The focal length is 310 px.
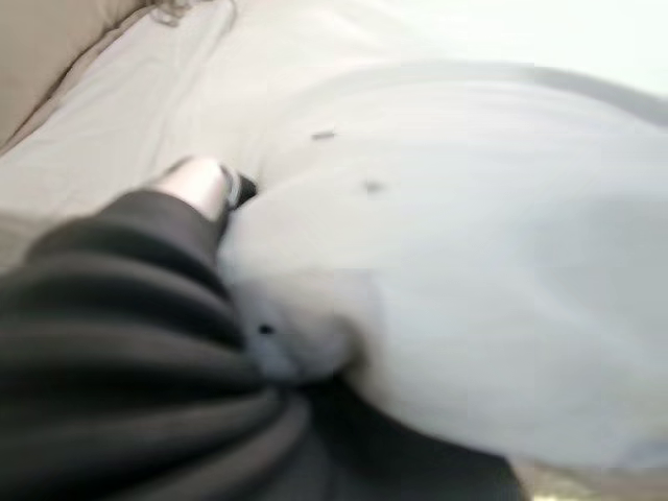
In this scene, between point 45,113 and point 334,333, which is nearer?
point 334,333

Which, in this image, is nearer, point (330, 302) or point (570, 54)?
point (330, 302)

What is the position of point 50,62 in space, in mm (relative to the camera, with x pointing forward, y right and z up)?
(507, -424, 311)

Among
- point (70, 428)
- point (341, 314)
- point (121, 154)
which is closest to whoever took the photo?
point (70, 428)

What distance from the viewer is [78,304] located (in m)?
0.042

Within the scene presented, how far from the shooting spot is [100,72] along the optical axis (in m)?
0.529

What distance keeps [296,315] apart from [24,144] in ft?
1.933

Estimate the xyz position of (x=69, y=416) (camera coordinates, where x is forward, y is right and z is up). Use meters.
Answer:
(0.036, -0.028, -0.020)

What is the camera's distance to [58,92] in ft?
1.671

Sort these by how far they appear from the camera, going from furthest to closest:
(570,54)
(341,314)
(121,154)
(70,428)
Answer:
1. (121,154)
2. (570,54)
3. (341,314)
4. (70,428)

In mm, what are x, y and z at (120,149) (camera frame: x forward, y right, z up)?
(421, -252, 136)

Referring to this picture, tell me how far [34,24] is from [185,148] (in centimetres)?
38.9

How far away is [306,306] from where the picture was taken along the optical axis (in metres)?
0.067

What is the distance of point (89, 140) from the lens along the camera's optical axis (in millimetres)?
439

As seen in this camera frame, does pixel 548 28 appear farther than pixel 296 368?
Yes

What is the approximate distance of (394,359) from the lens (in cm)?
6.6

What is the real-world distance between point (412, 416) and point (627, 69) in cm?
40.0

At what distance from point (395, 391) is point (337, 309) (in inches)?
0.83

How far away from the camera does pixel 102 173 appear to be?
40.3 cm

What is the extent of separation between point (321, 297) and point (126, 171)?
1.380ft

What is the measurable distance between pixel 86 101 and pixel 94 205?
0.749ft

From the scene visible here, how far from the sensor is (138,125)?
0.443 meters

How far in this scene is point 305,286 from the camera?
68 mm
